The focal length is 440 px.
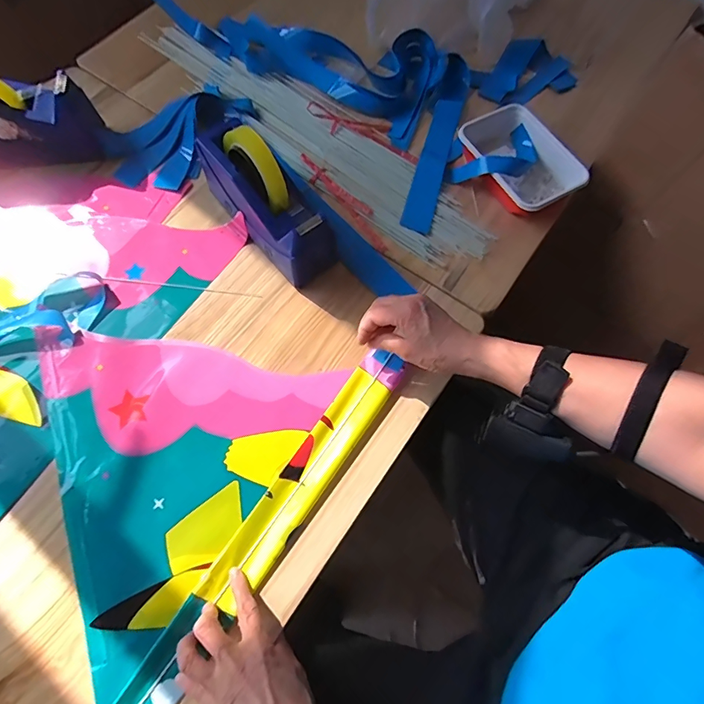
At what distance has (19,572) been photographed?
1.469 ft

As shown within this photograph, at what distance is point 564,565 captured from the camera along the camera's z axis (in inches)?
17.27

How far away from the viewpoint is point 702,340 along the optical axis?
2.010 ft

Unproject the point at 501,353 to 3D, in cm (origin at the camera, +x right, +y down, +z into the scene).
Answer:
(13.3, 0.1, 39.4)

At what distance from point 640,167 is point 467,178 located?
0.310 metres

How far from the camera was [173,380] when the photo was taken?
1.719 ft

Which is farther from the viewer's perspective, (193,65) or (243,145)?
(193,65)

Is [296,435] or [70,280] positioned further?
[70,280]

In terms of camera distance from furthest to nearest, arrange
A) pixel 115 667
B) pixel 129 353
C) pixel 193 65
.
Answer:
pixel 193 65, pixel 129 353, pixel 115 667

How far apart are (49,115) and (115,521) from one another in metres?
0.524

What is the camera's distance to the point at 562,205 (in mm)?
590

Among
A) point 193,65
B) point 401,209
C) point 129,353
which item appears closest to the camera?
point 129,353

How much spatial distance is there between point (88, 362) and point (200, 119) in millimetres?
394

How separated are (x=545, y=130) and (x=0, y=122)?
733 mm

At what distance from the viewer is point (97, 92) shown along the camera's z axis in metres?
0.695

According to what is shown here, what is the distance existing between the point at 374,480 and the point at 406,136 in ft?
1.651

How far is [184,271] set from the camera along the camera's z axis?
1.904 ft

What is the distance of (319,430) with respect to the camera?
1.652ft

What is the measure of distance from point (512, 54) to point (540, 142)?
20.3cm

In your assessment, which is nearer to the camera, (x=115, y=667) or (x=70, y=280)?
(x=115, y=667)

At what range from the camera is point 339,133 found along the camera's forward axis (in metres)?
0.657

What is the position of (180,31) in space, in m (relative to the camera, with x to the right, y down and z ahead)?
(-0.289, -0.539, 0.743)

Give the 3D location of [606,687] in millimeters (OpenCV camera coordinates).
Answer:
(177, 233, 306)
